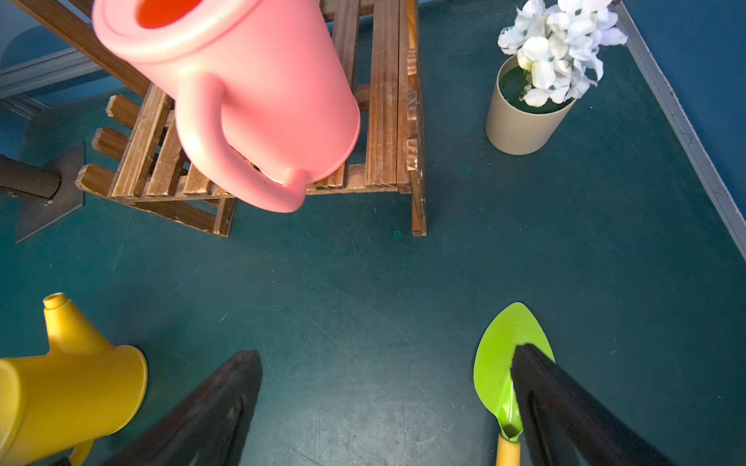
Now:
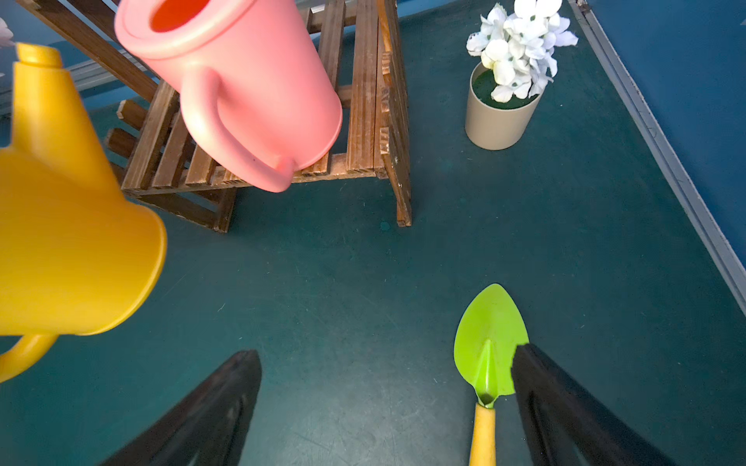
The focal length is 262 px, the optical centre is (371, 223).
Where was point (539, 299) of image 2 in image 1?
[566, 320]
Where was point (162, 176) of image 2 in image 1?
[158, 184]
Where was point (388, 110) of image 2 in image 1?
[415, 117]
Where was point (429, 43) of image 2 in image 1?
[447, 34]
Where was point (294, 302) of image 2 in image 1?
[300, 315]
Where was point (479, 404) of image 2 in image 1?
[502, 437]
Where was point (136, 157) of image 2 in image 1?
[128, 160]
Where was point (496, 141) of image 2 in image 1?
[520, 145]
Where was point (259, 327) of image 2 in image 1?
[264, 340]
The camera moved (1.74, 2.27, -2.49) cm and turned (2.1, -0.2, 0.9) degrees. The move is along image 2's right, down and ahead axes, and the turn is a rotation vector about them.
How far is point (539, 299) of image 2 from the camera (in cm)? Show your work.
Same point in image 1: (566, 320)
Lens distortion: small
Corrected for the turn = (566, 320) rotated by (-2.1, 0.2, -0.9) degrees = (572, 328)
Disparity in x = 572 - 539 = 33 px
Pixels from centre = 572 - 371 = 201 px
Depth = (focal length * move right - pixels from centre * move ahead) / disparity = (262 * 1.74 - 201 * (-2.49)) / 33 = (455.88 - (-500.49)) / 33 = 956.37 / 33 = 29.0 cm
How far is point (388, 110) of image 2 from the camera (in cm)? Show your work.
Same point in image 1: (415, 117)
Lens distortion: small, but non-square pixels can throw off triangulation
Estimated depth ~ 21.9 cm
